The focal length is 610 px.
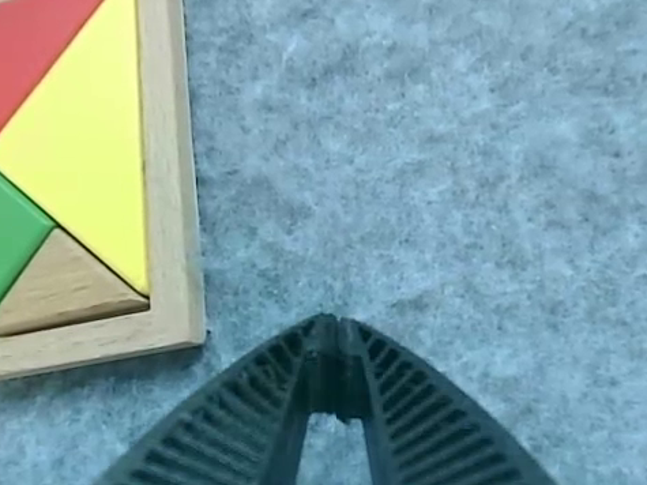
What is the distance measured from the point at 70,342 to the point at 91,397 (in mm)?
16

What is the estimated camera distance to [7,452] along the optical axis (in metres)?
0.17

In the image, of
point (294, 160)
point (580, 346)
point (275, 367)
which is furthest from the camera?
point (294, 160)

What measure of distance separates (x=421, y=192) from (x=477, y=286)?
1.05 inches

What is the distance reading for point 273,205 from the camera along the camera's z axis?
16.0 centimetres

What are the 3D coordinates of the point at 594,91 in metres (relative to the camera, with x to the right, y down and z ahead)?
(0.065, -0.036, 0.141)

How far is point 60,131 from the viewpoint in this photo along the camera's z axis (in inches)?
6.84

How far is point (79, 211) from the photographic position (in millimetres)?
167

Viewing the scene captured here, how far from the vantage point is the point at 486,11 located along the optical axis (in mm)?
153

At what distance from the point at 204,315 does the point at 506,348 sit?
75mm

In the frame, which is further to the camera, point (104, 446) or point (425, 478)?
point (104, 446)

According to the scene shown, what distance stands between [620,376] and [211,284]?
10.0cm

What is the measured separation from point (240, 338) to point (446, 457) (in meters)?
0.08

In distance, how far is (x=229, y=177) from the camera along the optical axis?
166mm

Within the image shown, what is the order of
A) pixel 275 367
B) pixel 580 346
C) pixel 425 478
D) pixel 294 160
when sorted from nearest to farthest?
1. pixel 425 478
2. pixel 275 367
3. pixel 580 346
4. pixel 294 160

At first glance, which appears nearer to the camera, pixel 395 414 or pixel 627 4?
pixel 395 414

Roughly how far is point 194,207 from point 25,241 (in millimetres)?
45

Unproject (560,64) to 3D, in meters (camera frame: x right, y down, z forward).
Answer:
(0.058, -0.044, 0.145)

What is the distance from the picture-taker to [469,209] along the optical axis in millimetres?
145

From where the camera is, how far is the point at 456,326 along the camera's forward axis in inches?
5.56

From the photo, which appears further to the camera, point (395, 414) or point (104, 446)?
point (104, 446)

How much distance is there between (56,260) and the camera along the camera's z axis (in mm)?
166

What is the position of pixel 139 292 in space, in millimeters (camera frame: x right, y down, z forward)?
(-45, 12, 158)
